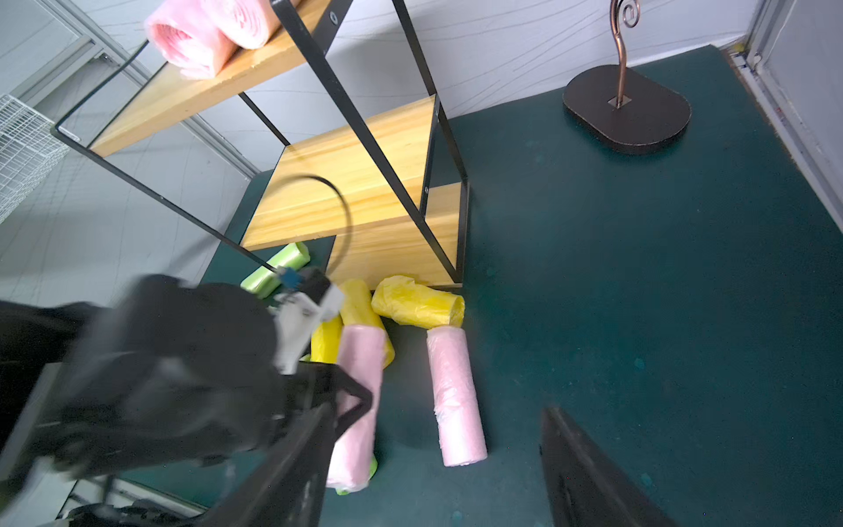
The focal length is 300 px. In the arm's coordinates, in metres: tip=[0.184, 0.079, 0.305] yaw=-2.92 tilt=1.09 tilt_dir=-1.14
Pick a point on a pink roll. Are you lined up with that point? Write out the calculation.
Pink roll: at (461, 438)
Spot straight below the gripper: (531, 460)
Offset right in the picture: about -0.067 m
Offset up in the picture: about 0.018 m
Picture right, in the arm's axes = (cos(yaw), sin(yaw)) = (cos(-2.92), sin(-2.92)) = (-0.976, -0.220)
Picture up, in the arm's axes = (-sin(yaw), cos(yaw)) = (0.220, -0.976)
Move = offset right * picture right + offset up * picture up = -0.067 * (-0.976, -0.220) + 0.018 * (0.220, -0.976) = (0.069, -0.003) m
Goal = tip + move = (0.184, 0.079) + (0.069, -0.003) = (0.253, 0.076) m
Distance to move = sqrt(0.069^2 + (-0.003)^2) = 0.069 m
Lined up (within 0.02 m)? 0.069 >= 0.02, so no
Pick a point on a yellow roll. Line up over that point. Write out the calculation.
Yellow roll: at (414, 304)
Spot straight below the gripper: (531, 460)
Offset right in the picture: about -0.124 m
Offset up in the picture: about 0.174 m
Picture right, in the arm's axes = (cos(yaw), sin(yaw)) = (cos(-2.92), sin(-2.92)) = (-0.976, -0.220)
Picture up, in the arm's axes = (-sin(yaw), cos(yaw)) = (0.220, -0.976)
Move = offset right * picture right + offset up * picture up = -0.124 * (-0.976, -0.220) + 0.174 * (0.220, -0.976) = (0.159, -0.143) m
Goal = tip + move = (0.184, 0.079) + (0.159, -0.143) = (0.343, -0.064) m
Distance to move = sqrt(0.159^2 + (-0.143)^2) = 0.214 m
Already lined up (within 0.02 m)? 0.214 >= 0.02, so no
